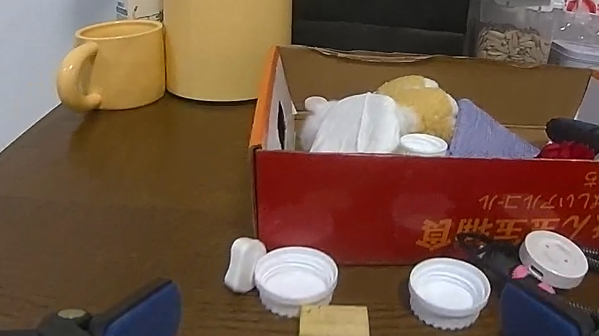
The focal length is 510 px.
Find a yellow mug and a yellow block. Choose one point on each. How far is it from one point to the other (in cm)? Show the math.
Yellow mug: pixel (114, 69), depth: about 45.3 cm
Yellow block: pixel (328, 327), depth: about 21.6 cm
Offset across the image: about 27.1 cm
Depth offset = 45.3 - 21.6 = 23.7 cm
Straight-line distance = sqrt(offset across the image^2 + depth offset^2) = sqrt(27.1^2 + 23.7^2) = 36.0 cm
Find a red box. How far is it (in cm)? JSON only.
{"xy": [365, 209], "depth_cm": 25.6}
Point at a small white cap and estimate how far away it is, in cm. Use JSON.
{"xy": [447, 291], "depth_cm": 23.8}
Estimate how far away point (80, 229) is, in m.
0.287
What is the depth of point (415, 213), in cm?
25.9
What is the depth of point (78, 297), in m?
0.231
